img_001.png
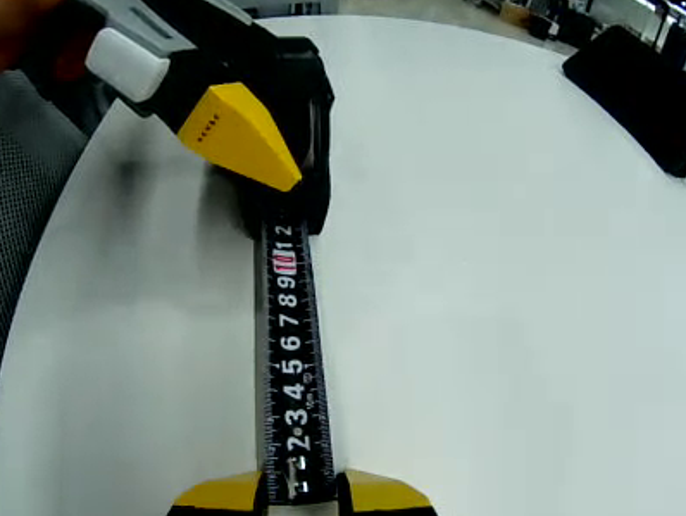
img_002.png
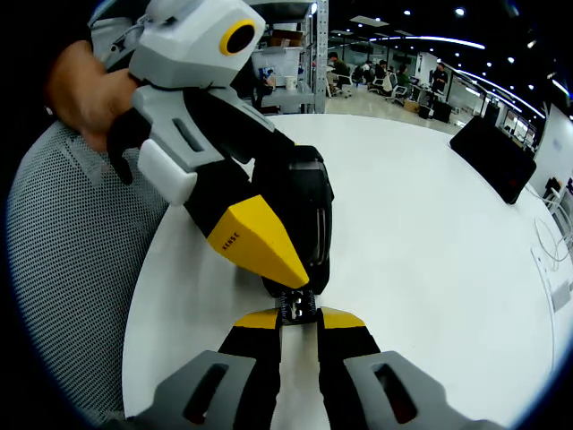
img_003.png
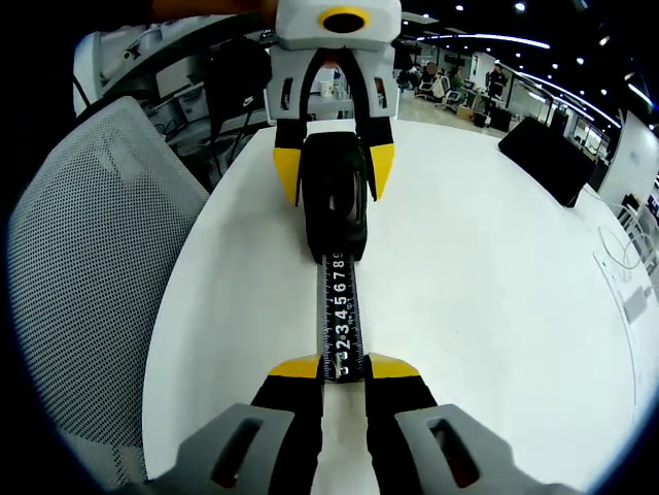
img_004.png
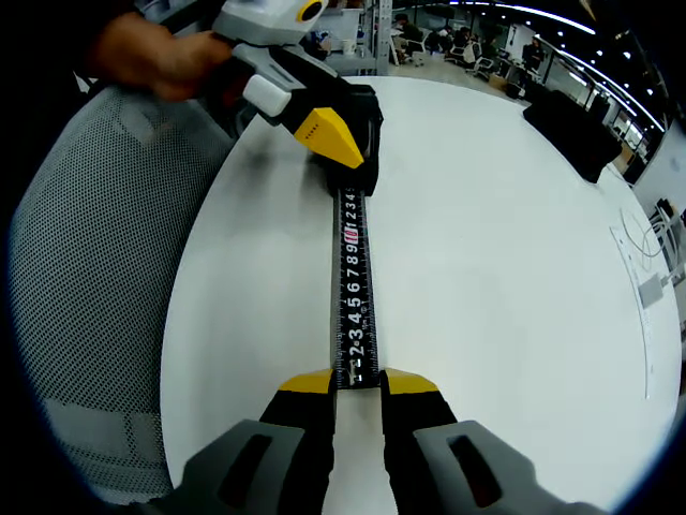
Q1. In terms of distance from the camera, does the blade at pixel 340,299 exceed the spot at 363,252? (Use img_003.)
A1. No

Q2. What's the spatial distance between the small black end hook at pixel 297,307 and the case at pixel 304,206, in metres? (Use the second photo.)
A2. 0.067 metres

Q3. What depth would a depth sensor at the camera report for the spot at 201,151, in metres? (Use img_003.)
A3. 1.098 metres

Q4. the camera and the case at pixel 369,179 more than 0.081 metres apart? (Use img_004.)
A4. Yes

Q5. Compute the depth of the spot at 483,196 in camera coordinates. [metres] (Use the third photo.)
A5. 0.238 metres

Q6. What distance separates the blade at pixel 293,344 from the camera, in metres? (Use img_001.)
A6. 0.135 metres

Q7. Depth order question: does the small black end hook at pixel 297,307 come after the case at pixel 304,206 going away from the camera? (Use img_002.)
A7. Yes

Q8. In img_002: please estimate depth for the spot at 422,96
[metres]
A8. 2.984 metres

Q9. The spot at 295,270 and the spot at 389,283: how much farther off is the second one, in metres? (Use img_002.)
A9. 0.047 metres

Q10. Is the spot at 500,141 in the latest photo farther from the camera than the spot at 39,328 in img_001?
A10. Yes

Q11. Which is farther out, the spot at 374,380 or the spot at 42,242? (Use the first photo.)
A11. The spot at 42,242

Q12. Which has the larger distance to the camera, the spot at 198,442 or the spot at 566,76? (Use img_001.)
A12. The spot at 566,76

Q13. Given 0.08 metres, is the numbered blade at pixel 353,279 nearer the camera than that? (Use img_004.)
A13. No

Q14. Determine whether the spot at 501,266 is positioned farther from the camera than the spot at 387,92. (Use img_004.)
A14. No

